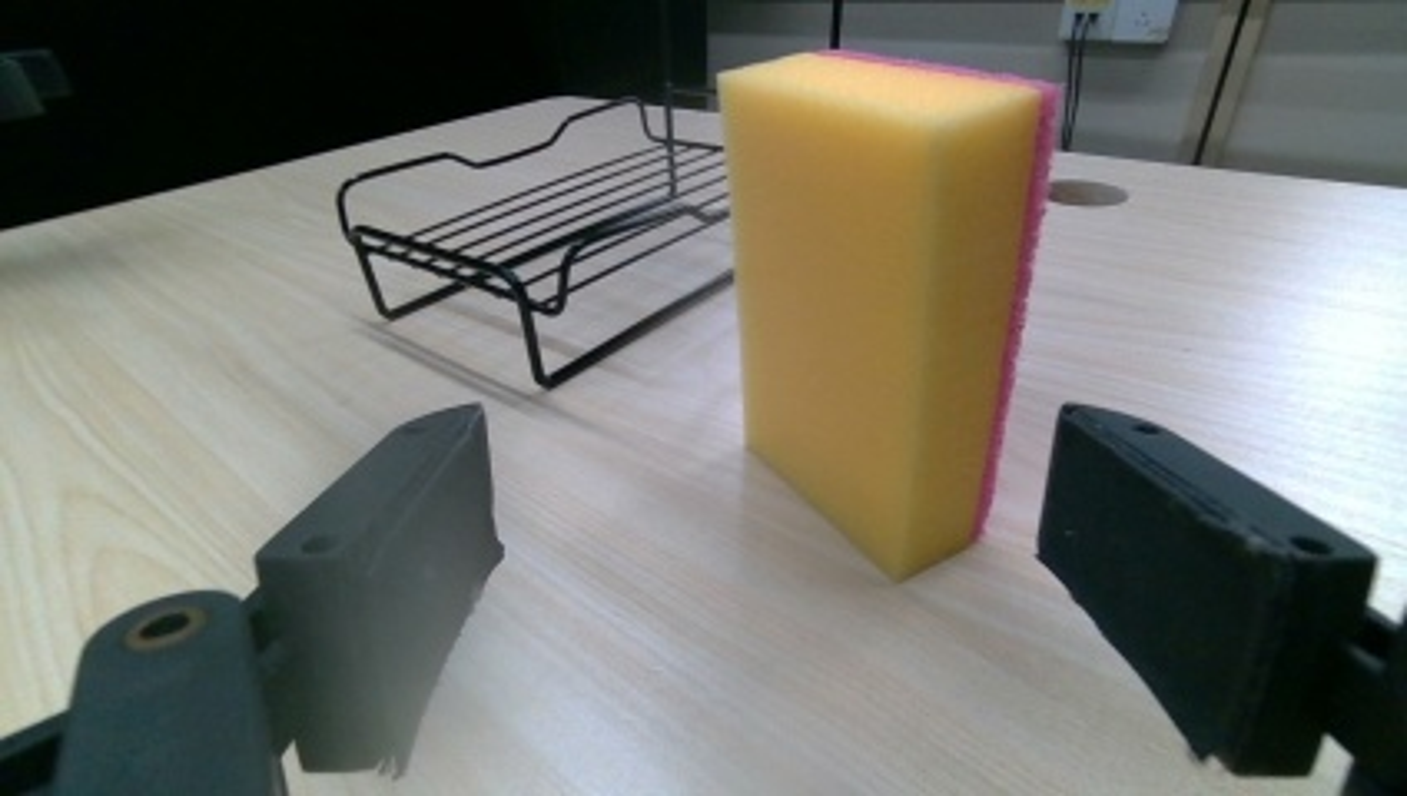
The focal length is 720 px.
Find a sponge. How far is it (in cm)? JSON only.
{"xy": [887, 150], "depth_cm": 12.7}
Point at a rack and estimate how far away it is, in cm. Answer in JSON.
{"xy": [529, 243], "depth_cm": 38.7}
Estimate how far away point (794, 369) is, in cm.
18.3
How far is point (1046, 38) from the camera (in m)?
1.237
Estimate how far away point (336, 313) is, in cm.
32.7
